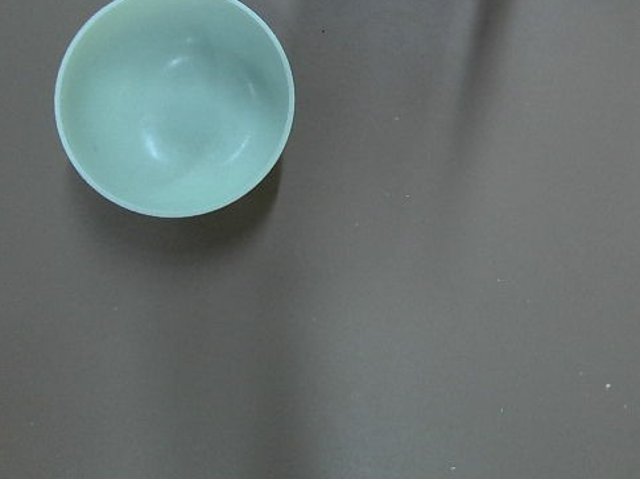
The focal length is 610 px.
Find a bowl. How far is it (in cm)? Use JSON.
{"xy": [176, 87], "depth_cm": 39.9}
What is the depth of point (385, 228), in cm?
40.5
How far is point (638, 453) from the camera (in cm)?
40.2
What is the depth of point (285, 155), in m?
0.405
